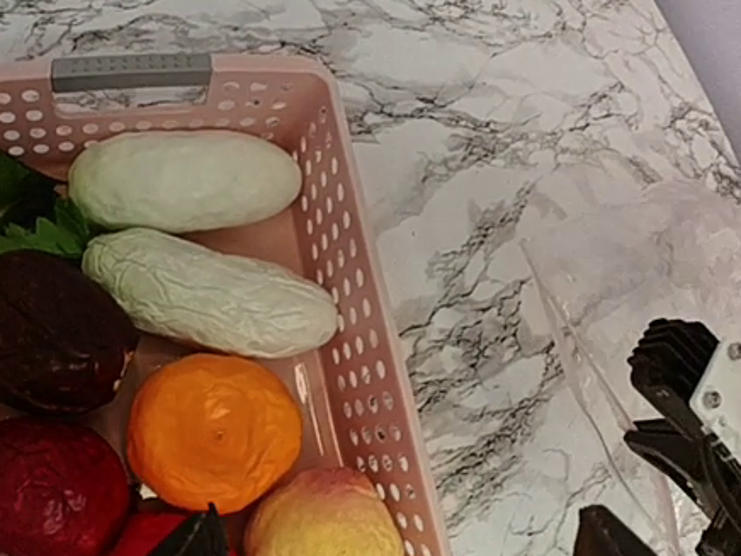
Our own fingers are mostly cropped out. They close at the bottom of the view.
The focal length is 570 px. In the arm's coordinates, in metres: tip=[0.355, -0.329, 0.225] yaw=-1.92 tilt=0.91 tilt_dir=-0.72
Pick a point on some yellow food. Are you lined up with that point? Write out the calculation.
Yellow food: at (323, 541)
Spot straight below the gripper: (244, 496)
Error right in the picture ≈ 0.030 m
Error up in the picture ≈ -0.018 m
Picture right, in the arm's axes = (cos(yaw), sin(yaw)) = (cos(-1.92), sin(-1.92)) = (-0.342, -0.940)
Picture up, in the arm's axes = (-sin(yaw), cos(yaw)) = (0.940, -0.342)
Move = error right × picture right + error up × picture up = 0.030 × (-0.342, -0.940) + (-0.018) × (0.940, -0.342) = (-0.027, -0.022) m
Goal = tip + move = (0.355, -0.329) + (-0.027, -0.022) = (0.328, -0.351) m
Length of the move = √((-0.027)² + (-0.022)²) = 0.035 m
Lined up (within 0.02 m)? 0.035 ≥ 0.02, so no
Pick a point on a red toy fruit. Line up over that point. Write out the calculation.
Red toy fruit: at (48, 485)
Spot straight below the gripper: (244, 496)
Error right in the picture ≈ -0.083 m
Error up in the picture ≈ -0.002 m
Picture right, in the arm's axes = (cos(yaw), sin(yaw)) = (cos(-1.92), sin(-1.92)) = (-0.342, -0.940)
Picture up, in the arm's axes = (-sin(yaw), cos(yaw)) = (0.940, -0.342)
Move = error right × picture right + error up × picture up = -0.083 × (-0.342, -0.940) + (-0.002) × (0.940, -0.342) = (0.027, 0.079) m
Goal = tip + move = (0.355, -0.329) + (0.027, 0.079) = (0.382, -0.250) m
Length of the move = √(0.027² + 0.079²) = 0.083 m
Lined up to begin with (within 0.02 m)? 0.083 ≥ 0.02, so no
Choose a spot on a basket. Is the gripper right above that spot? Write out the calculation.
Basket: at (350, 385)
Spot straight below the gripper: (244, 496)
Error right in the picture ≈ 0.056 m
Error up in the picture ≈ 0.057 m
Picture right, in the arm's axes = (cos(yaw), sin(yaw)) = (cos(-1.92), sin(-1.92)) = (-0.342, -0.940)
Picture up, in the arm's axes = (-sin(yaw), cos(yaw)) = (0.940, -0.342)
Move = error right × picture right + error up × picture up = 0.056 × (-0.342, -0.940) + 0.057 × (0.940, -0.342) = (0.034, -0.072) m
Goal = tip + move = (0.355, -0.329) + (0.034, -0.072) = (0.389, -0.401) m
Length of the move = √(0.034² + (-0.072)²) = 0.080 m
Lined up (within 0.02 m)? 0.080 ≥ 0.02, so no
